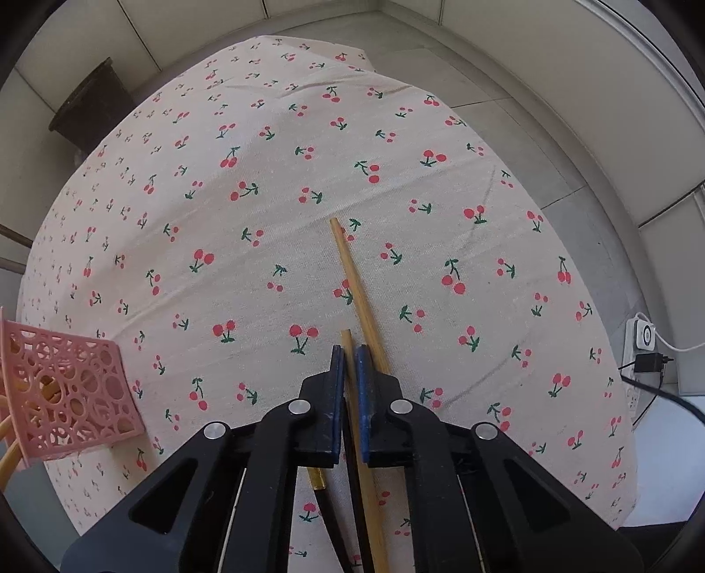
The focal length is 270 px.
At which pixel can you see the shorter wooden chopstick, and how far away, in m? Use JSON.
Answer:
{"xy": [346, 342], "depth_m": 0.127}

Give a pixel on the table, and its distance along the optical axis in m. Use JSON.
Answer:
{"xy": [397, 146], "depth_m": 0.153}

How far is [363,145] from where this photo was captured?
0.505 ft

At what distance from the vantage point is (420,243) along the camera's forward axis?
0.451ft

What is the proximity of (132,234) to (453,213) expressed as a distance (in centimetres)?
21.3

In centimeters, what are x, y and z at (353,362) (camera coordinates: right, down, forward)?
(0.0, 3.5, 12.4)

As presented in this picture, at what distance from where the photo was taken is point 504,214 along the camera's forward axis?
139 millimetres

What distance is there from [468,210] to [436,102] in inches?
4.03

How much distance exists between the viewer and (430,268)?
0.134 m

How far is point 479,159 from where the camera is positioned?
0.149 meters

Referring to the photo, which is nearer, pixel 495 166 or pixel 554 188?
pixel 495 166

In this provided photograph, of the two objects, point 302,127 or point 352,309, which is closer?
point 352,309

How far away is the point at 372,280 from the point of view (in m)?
0.134

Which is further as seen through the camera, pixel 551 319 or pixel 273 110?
pixel 273 110

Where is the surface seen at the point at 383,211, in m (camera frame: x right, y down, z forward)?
(0.017, -0.041, 0.143)

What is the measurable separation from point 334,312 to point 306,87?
0.553ft

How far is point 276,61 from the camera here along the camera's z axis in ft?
0.575

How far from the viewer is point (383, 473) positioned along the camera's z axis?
11.2 cm

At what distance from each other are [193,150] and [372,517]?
25.9cm
